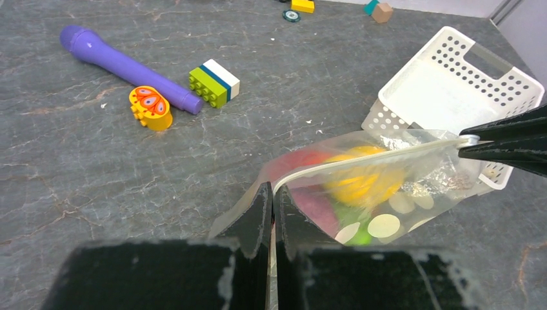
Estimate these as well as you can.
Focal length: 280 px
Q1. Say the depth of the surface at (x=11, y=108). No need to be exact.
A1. From the viewpoint of this photo, the surface at (x=11, y=108) is 38 cm away.

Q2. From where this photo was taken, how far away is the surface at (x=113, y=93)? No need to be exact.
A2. The surface at (x=113, y=93) lies at roughly 42 cm from the camera.

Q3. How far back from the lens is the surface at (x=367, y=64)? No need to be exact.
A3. The camera depth at the surface at (x=367, y=64) is 56 cm.

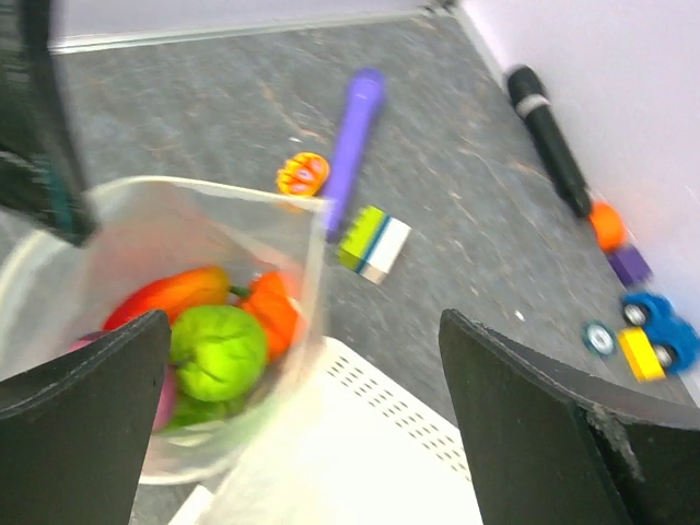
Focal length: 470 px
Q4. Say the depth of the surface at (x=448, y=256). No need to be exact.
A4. From the viewpoint of this photo, the surface at (x=448, y=256) is 54 cm away.

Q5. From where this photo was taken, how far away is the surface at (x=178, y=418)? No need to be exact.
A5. The surface at (x=178, y=418) lies at roughly 31 cm from the camera.

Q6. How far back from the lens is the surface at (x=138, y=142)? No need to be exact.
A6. The camera depth at the surface at (x=138, y=142) is 51 cm.

